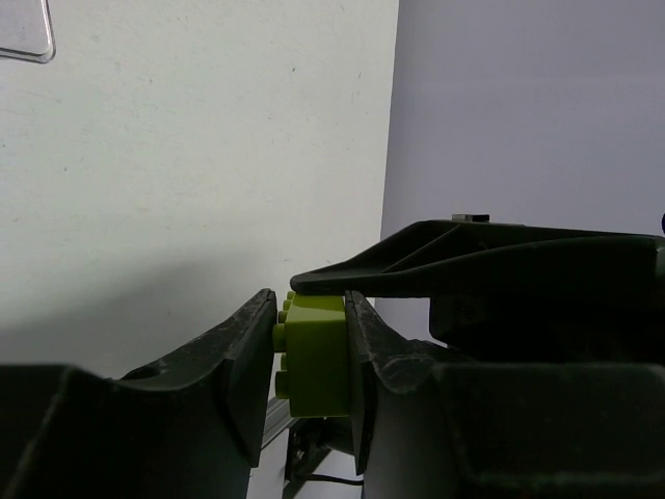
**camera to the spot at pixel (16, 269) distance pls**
20.1 cm

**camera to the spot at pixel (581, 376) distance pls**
3.4 cm

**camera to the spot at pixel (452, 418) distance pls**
3.2 cm

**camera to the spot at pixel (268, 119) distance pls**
38.7 cm

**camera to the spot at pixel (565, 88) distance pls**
66.9 cm

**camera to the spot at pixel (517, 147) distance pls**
70.6 cm

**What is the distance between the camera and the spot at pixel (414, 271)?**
15.0 cm

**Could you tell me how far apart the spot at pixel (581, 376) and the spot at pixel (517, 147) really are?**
76.8 cm

